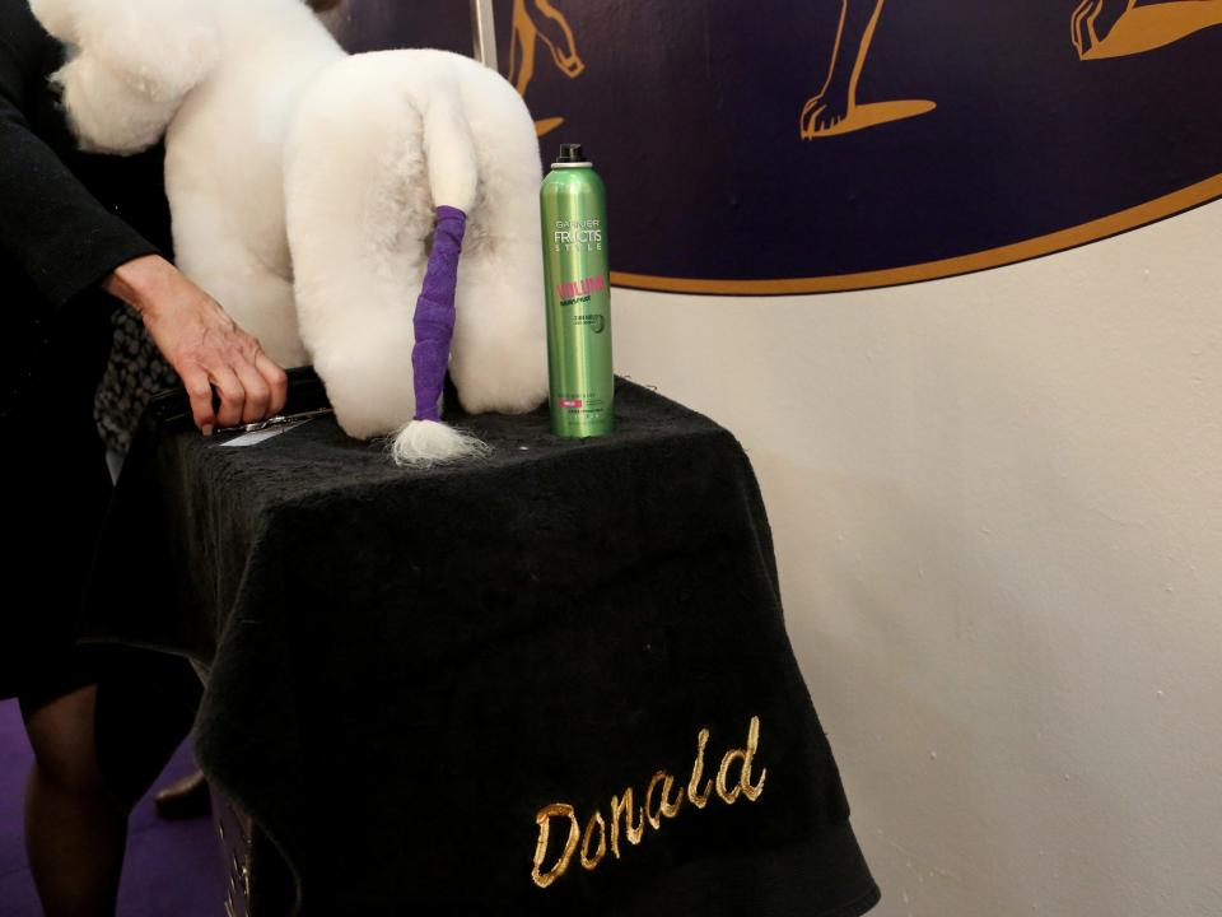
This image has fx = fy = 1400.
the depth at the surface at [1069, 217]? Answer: about 1.25m
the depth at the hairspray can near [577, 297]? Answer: about 1.16m
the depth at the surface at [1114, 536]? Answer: about 1.28m
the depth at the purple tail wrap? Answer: about 1.14m
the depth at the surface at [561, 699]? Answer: about 1.08m
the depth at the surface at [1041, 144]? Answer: about 1.25m
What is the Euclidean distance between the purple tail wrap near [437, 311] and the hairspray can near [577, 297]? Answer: about 0.12m
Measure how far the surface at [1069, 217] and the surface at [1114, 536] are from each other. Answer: about 0.29m
